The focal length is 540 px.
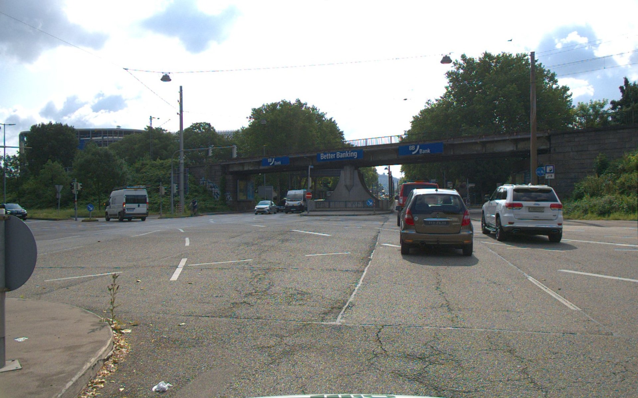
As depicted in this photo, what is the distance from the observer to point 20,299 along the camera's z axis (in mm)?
7941

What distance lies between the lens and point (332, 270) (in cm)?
1137

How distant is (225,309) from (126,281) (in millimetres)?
3286

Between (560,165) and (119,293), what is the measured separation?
1622 inches

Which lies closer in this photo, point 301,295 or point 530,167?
point 301,295

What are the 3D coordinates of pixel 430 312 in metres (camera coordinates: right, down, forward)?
(1.49, 1.57, 7.54)

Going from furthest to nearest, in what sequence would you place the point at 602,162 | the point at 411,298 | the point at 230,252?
the point at 602,162, the point at 230,252, the point at 411,298

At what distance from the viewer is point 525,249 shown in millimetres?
15557

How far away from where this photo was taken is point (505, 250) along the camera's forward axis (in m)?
15.0

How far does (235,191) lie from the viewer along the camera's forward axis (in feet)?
244

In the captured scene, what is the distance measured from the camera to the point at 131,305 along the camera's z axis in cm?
804

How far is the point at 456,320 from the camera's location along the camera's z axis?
23.4ft

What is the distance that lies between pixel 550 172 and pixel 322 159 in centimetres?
2824

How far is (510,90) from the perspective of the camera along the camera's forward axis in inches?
3054

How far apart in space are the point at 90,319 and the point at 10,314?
1.12 metres

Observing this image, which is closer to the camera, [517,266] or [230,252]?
[517,266]

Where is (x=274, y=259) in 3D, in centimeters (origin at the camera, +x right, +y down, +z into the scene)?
(-122, 150, 1310)

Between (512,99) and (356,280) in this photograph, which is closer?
(356,280)

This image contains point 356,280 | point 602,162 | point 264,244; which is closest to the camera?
point 356,280

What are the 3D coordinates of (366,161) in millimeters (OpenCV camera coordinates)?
(4533, -3532, 58292)

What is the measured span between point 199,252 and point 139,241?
5.32m

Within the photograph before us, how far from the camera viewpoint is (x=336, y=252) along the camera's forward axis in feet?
47.7

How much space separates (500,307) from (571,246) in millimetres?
9714
